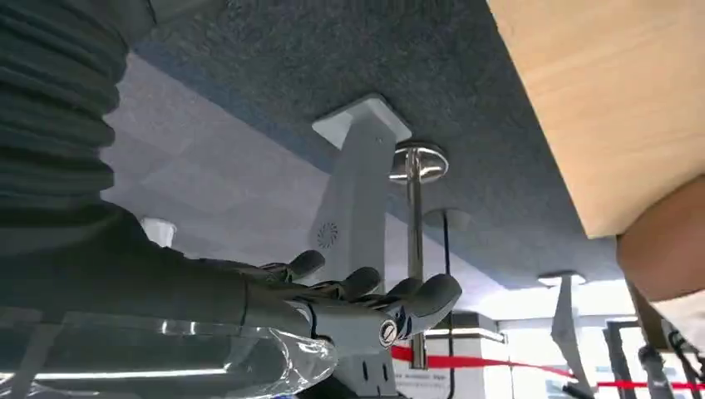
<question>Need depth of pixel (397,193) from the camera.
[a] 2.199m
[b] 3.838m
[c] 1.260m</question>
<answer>a</answer>
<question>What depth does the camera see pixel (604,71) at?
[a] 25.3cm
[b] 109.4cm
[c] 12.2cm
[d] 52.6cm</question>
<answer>a</answer>
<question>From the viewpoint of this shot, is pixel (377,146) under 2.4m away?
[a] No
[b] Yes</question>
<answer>b</answer>
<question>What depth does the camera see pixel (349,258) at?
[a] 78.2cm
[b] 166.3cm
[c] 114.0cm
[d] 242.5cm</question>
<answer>c</answer>
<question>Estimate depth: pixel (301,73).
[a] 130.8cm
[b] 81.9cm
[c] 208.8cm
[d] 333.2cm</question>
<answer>a</answer>
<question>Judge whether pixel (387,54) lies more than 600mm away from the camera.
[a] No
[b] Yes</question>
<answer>b</answer>
